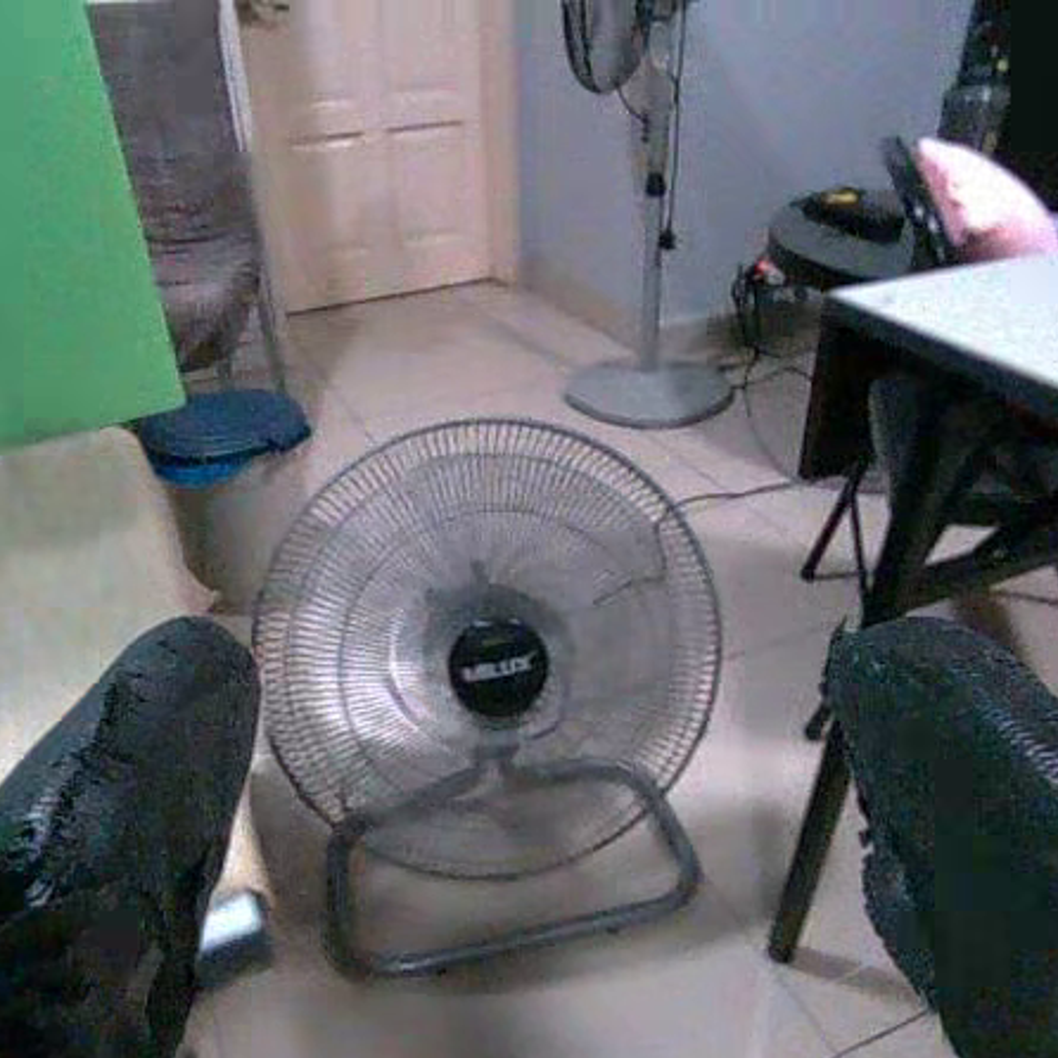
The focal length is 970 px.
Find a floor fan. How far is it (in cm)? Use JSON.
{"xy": [485, 641], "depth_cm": 84.1}
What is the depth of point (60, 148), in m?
0.43
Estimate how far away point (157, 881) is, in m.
0.07
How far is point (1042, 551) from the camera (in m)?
0.78
